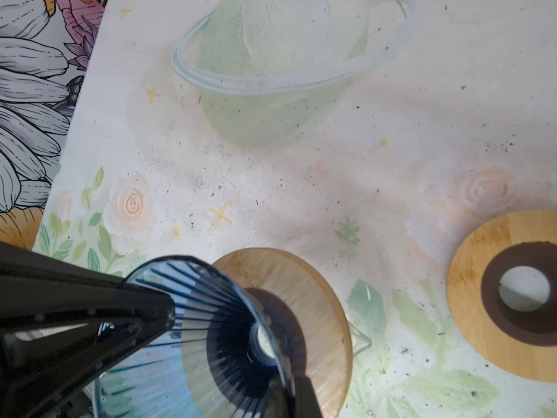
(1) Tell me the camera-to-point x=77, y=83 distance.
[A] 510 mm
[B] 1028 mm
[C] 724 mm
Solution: A
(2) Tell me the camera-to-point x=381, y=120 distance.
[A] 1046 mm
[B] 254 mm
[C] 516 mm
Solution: B
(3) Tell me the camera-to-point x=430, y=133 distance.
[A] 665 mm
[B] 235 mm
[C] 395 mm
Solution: B
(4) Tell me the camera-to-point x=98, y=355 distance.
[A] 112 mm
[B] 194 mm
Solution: A
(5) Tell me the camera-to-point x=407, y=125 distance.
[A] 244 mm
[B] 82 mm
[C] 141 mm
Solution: A
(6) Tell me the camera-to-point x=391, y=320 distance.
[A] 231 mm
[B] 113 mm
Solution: A
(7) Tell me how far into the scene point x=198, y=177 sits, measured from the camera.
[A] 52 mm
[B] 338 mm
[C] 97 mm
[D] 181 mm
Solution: B
